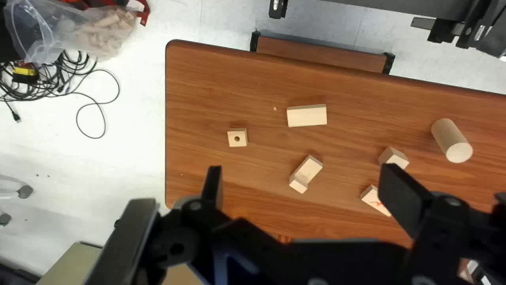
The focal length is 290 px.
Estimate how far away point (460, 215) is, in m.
0.11
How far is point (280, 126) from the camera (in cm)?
48.5
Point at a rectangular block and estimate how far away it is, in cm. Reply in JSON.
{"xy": [308, 115], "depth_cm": 44.0}
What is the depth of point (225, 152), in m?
0.53
